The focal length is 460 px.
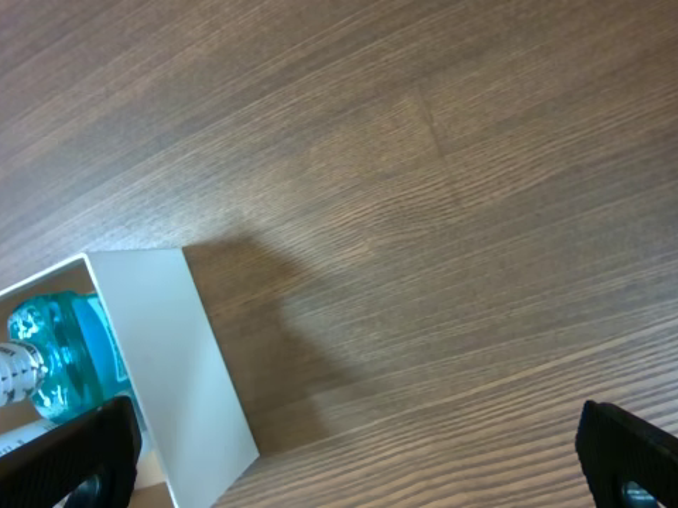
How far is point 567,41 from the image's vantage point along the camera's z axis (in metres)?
0.305

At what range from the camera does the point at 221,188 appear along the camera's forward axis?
38.2cm

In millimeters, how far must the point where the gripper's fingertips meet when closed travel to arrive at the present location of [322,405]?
284

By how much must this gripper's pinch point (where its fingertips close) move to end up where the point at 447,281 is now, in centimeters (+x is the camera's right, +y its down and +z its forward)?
(7.4, -1.4, 23.9)

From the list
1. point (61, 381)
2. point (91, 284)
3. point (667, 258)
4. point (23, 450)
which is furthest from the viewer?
point (91, 284)

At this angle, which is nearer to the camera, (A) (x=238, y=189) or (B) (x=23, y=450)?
(B) (x=23, y=450)

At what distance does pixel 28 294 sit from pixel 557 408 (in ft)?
1.253

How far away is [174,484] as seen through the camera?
28.8 cm

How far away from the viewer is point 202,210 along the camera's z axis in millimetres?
387

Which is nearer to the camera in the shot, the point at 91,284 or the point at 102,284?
the point at 102,284

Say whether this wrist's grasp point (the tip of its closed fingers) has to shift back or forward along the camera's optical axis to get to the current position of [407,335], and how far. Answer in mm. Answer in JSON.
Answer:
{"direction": "forward", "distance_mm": 249}

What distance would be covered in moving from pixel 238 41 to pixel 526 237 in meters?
0.272

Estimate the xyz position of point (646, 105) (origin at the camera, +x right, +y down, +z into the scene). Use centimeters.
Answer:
(20.7, -10.1, 29.2)

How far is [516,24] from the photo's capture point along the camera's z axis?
0.313 meters

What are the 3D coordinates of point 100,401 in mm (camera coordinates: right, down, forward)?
(-144, 90, 287)

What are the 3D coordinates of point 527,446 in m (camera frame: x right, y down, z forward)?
(0.137, 0.140, 0.323)

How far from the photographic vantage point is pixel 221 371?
37.5 cm

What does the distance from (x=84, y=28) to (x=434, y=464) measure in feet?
1.536

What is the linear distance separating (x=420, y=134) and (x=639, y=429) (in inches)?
11.30

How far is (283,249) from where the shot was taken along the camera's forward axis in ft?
1.209

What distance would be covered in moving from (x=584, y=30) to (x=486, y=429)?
11.47 inches

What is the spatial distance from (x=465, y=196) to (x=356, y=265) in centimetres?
9.6

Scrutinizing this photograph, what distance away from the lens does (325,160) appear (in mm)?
356

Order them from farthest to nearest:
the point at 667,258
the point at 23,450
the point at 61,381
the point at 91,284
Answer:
the point at 91,284 → the point at 667,258 → the point at 61,381 → the point at 23,450

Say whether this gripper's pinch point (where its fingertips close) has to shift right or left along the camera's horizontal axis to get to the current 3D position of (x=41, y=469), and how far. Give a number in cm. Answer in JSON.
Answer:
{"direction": "left", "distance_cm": 5.0}

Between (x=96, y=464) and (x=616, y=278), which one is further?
(x=616, y=278)

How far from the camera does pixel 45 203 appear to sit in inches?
16.97
